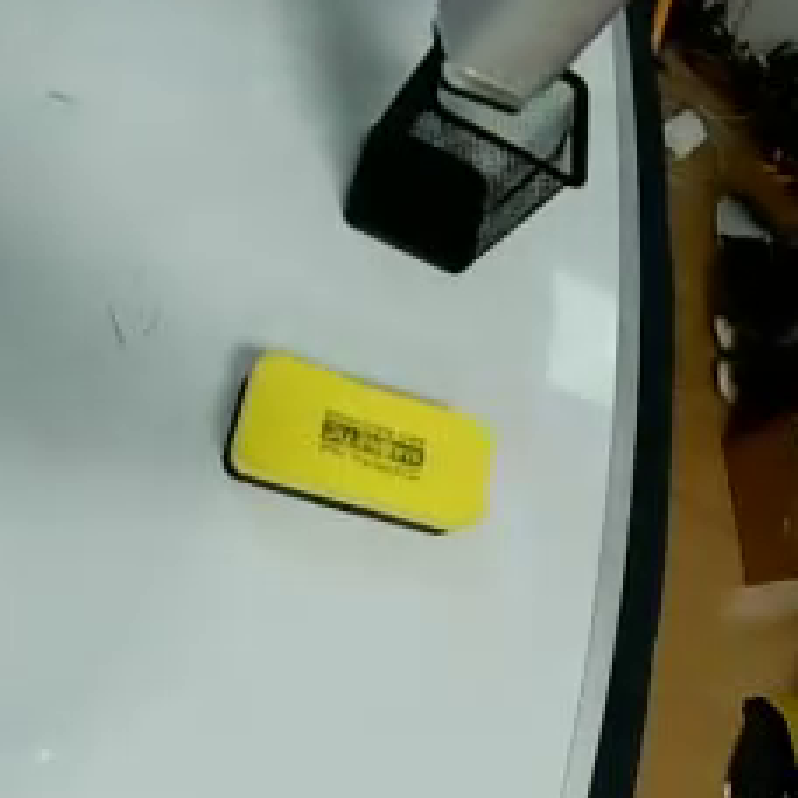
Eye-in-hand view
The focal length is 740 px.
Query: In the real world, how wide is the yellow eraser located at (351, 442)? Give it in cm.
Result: That'd be about 5.1 cm.
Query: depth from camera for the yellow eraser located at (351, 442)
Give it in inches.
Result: Maybe 11.7 in.
